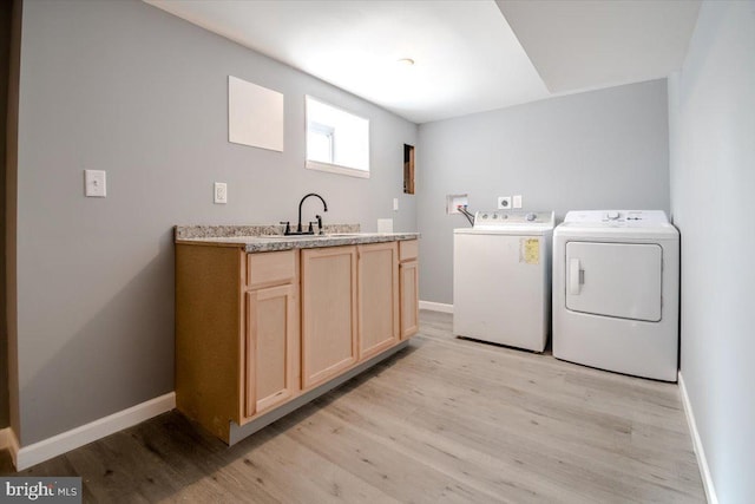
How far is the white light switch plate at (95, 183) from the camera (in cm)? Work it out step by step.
Endpoints: (95, 169), (95, 197)
True size: about 12.7 cm
Size in the image = 197 - 169 = 28 px
Focal length: about 350 px
Depth = focal length * true size / size in the image = 350 * 12.7 / 28 = 158.8 cm
